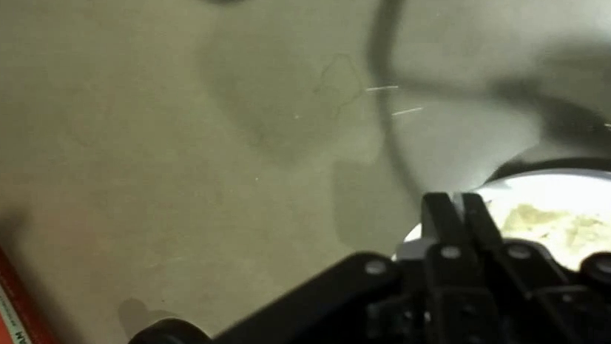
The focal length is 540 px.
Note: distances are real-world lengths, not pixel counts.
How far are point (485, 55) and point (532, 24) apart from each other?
2.5 centimetres

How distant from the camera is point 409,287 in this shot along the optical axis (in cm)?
12.2

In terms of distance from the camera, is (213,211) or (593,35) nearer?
(593,35)

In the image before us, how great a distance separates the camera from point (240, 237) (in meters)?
0.365

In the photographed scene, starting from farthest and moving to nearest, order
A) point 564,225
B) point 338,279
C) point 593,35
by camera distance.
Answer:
1. point 593,35
2. point 564,225
3. point 338,279

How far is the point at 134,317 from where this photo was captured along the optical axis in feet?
1.439

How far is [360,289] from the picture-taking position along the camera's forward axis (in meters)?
0.112

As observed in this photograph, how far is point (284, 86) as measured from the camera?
0.326m

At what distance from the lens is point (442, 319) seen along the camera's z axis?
9.3cm

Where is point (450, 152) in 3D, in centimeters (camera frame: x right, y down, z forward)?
(7.6, -1.0, 27.7)

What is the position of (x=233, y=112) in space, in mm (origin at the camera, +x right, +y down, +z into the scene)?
(-45, -37, 350)

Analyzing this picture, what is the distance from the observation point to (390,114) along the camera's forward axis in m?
0.292

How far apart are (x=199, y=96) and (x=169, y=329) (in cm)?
16.9

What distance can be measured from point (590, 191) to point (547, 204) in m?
0.016

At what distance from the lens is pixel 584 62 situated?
9.28 inches

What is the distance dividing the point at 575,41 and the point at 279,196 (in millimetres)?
188

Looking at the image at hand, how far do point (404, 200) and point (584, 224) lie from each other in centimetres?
11.7

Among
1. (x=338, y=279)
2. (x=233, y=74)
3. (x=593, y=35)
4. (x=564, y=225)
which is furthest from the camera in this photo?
(x=233, y=74)

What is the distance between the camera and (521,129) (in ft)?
0.839

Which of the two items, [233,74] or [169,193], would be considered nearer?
[233,74]

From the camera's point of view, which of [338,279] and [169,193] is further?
[169,193]

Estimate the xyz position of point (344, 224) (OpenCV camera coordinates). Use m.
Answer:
(0.023, 0.031, 0.319)

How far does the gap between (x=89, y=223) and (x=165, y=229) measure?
0.083 meters
